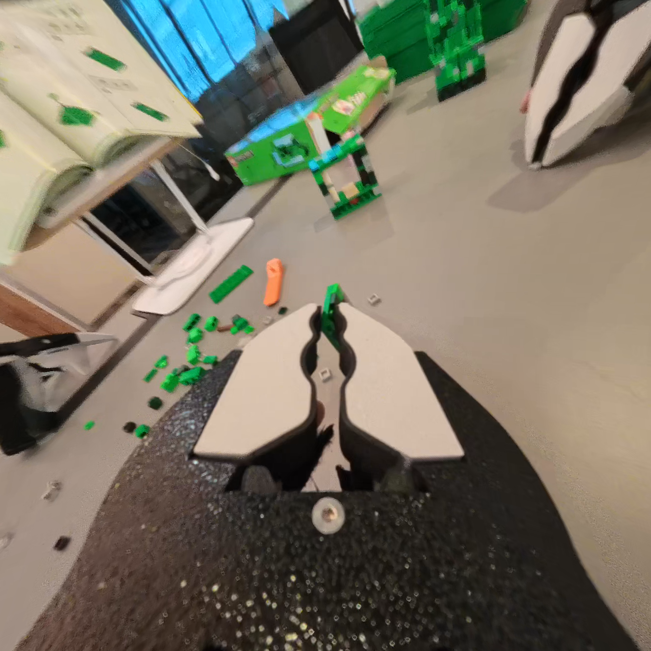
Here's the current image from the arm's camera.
Q: Pixel [490, 159]: less than 220 millimetres from camera? Yes or no?
A: No.
Q: Give me the depth of pixel [288, 215]. In millimetres, please.
A: Roughly 431 millimetres.
Q: Which is closer to where the photo was taken from, pixel [227, 519] or pixel [460, 174]?
A: Pixel [227, 519].
